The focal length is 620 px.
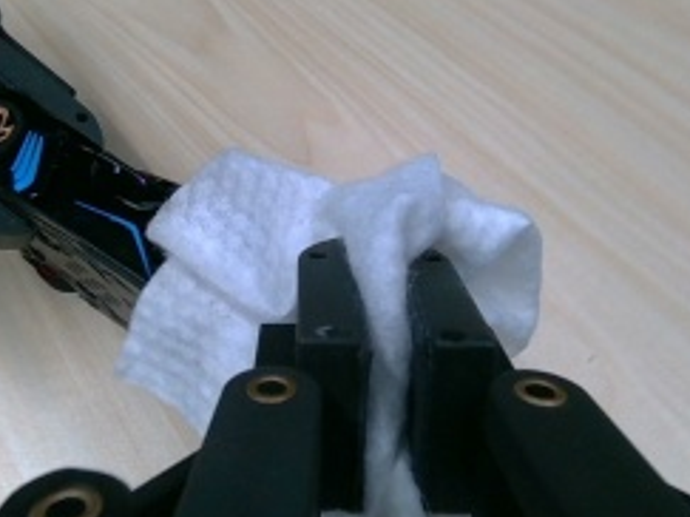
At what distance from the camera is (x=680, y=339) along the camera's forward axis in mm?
187

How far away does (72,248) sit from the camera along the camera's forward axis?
0.484 ft

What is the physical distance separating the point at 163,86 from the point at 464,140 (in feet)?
0.402

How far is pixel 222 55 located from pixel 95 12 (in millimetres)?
71

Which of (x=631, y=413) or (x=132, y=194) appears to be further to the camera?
(x=631, y=413)

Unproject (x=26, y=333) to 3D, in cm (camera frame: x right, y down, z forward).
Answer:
(-9.9, 2.3, 18.6)

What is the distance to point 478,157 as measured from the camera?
8.87 inches

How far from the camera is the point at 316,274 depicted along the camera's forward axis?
0.297 feet

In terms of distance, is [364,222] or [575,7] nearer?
[364,222]

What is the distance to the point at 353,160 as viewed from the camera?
22.5cm

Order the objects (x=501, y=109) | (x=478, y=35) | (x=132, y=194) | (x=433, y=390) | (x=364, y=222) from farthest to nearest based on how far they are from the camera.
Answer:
(x=478, y=35)
(x=501, y=109)
(x=132, y=194)
(x=364, y=222)
(x=433, y=390)

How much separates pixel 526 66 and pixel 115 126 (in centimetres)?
16.6

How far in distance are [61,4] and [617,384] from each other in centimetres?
28.0

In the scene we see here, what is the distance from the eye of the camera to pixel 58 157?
0.475ft

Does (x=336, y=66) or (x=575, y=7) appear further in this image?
(x=575, y=7)

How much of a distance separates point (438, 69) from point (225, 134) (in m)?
0.090

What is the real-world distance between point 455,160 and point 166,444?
0.448 ft

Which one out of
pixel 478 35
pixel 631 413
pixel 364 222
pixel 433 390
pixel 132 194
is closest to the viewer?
pixel 433 390

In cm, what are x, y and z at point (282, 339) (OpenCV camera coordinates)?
(-0.9, 1.1, 8.8)

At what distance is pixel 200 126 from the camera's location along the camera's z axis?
0.771 ft

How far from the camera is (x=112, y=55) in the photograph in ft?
0.848

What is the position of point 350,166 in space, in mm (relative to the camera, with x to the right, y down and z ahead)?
(2, -33, 223)

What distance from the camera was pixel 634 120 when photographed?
236 millimetres
